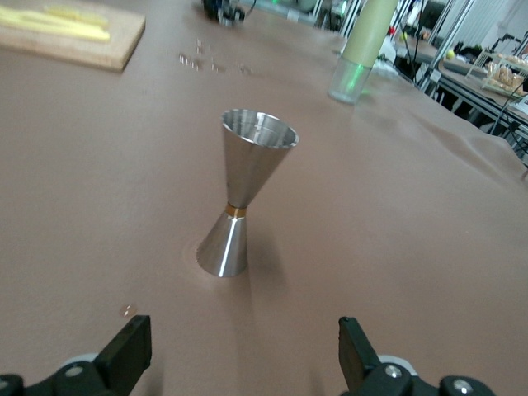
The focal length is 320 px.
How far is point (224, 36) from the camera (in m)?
0.898
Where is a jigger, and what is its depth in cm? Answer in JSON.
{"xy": [248, 199], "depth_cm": 21.4}
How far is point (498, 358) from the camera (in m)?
0.250
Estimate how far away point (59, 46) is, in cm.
45.7
